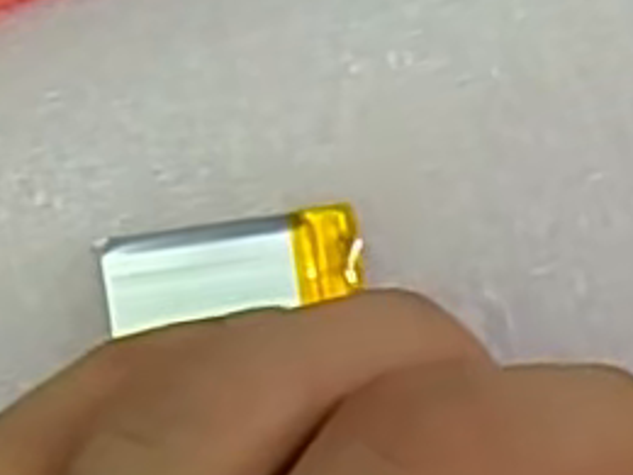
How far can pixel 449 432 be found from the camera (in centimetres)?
13.6

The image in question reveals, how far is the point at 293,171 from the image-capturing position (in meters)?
0.185

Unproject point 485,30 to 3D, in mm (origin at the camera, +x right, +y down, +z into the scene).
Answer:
(21, -26, 189)

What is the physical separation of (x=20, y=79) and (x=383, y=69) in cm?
4.5

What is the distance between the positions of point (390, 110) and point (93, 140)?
3.7 centimetres

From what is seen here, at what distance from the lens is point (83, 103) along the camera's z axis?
0.184 m

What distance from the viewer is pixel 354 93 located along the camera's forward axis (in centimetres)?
18.7

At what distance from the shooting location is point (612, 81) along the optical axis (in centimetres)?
18.9

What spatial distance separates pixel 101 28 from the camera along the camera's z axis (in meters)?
0.186

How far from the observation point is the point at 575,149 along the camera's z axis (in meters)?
0.187

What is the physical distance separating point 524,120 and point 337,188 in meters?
0.025

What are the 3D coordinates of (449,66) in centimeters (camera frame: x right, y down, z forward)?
(1.6, -2.1, 18.8)

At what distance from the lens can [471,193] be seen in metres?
0.186

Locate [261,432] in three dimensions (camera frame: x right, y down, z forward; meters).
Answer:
(-0.005, 0.018, 0.139)

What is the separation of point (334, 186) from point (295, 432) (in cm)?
5.1

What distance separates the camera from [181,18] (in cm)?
18.6

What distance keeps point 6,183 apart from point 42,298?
1.5 centimetres
